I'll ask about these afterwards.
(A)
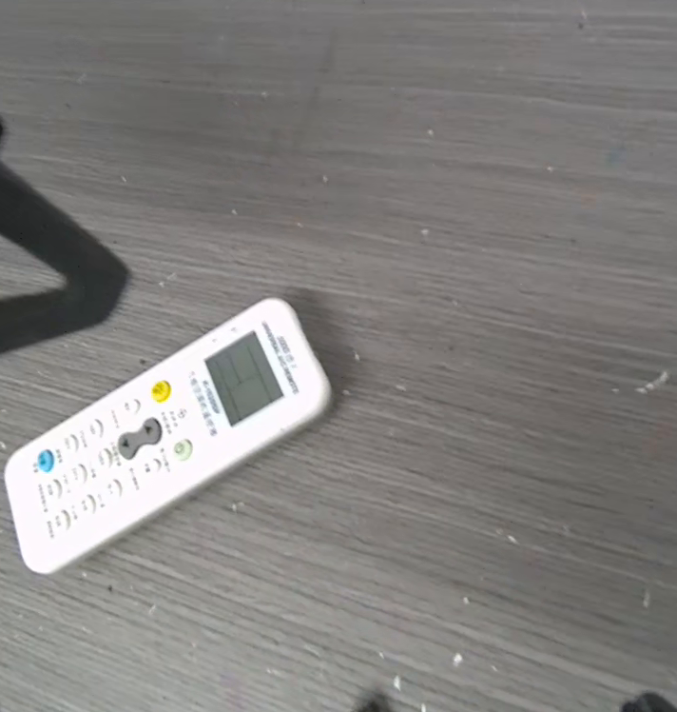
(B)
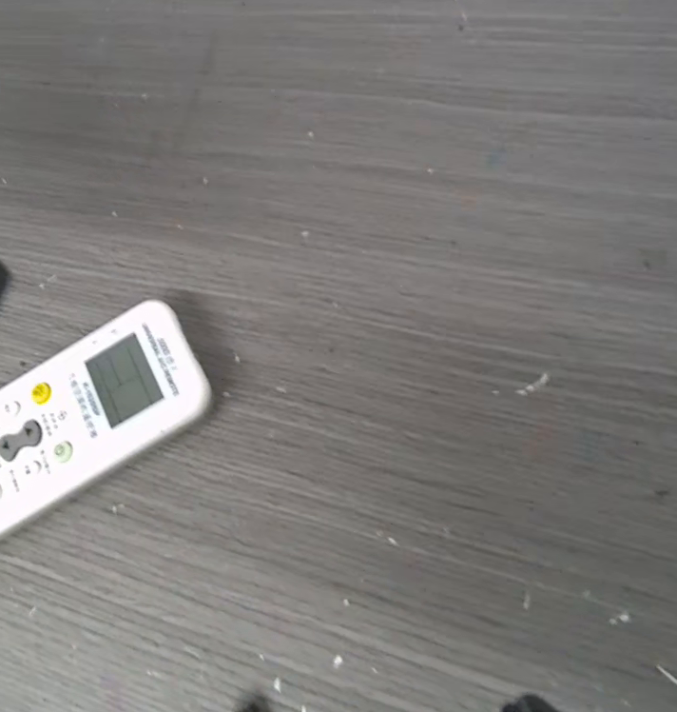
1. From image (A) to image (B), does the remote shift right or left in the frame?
left
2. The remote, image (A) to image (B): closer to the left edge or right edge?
left edge
